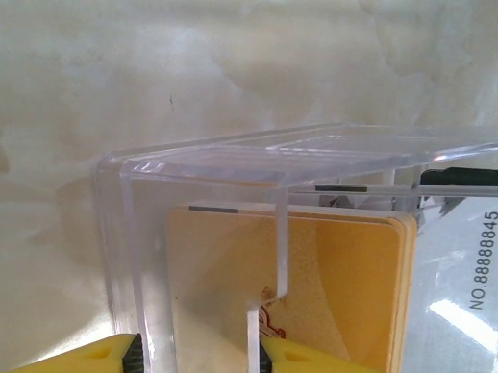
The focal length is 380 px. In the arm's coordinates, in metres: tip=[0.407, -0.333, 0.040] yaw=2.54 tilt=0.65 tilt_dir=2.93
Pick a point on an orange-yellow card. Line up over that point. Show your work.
Orange-yellow card: at (336, 289)
Going straight down, the gripper lands at: (154, 317)
Gap right in the image ≈ 0.022 m
Gap up in the image ≈ 0.020 m
Image right, in the arm's axes = (cos(yaw), sin(yaw)) = (cos(2.54), sin(2.54)) = (-0.824, 0.566)
Image up, in the arm's axes = (-sin(yaw), cos(yaw)) = (-0.566, -0.824)
Move = gap right · image right + gap up · image up = 0.022 · (-0.824, 0.566) + 0.020 · (-0.566, -0.824) = (-0.029, -0.004) m
New position = tip + move = (0.407, -0.333) + (-0.029, -0.004) = (0.378, -0.337) m
Length of the move = √((-0.029)² + (-0.004)²) = 0.029 m
Lined up already (within 0.02 m)? 0.029 ≥ 0.02, so no
